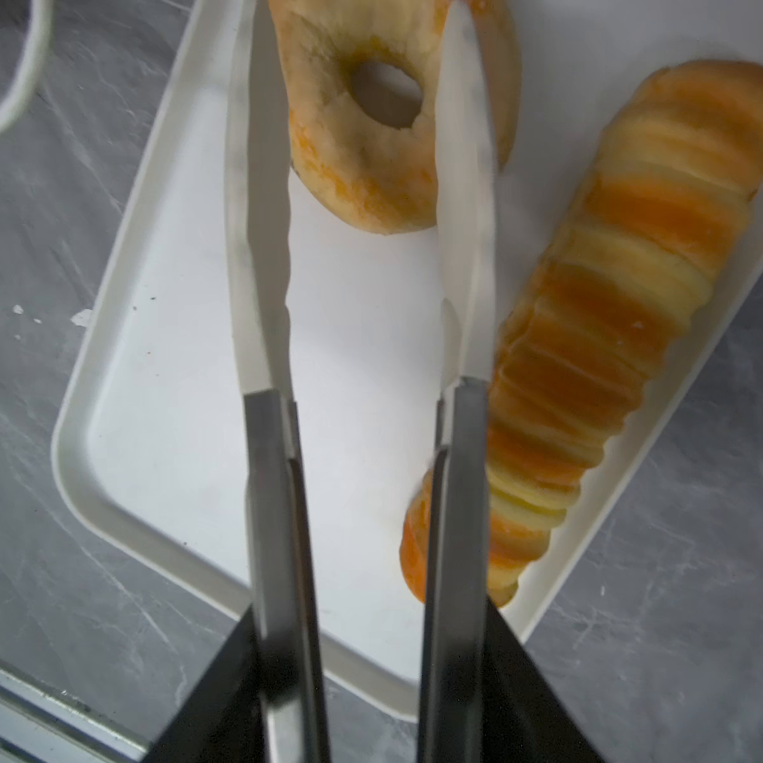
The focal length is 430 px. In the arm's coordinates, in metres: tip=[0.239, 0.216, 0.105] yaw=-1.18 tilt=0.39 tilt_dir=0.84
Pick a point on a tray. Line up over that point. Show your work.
Tray: at (192, 395)
Spot straight below the gripper: (364, 612)
Error right in the image ≈ -0.095 m
Error up in the image ≈ 0.027 m
Image right, in the arm's axes = (cos(yaw), sin(yaw)) = (cos(-1.18), sin(-1.18)) = (0.381, -0.925)
Image up, in the arm's axes = (-sin(yaw), cos(yaw)) = (0.925, 0.381)
Move = error right × image right + error up × image up = -0.095 × (0.381, -0.925) + 0.027 × (0.925, 0.381) = (-0.011, 0.098) m
Goal = tip + move = (0.239, 0.216) + (-0.011, 0.098) = (0.228, 0.314) m
Distance to move = √((-0.011)² + 0.098²) = 0.099 m
Lined up to begin with (within 0.02 m)? 0.099 ≥ 0.02, so no
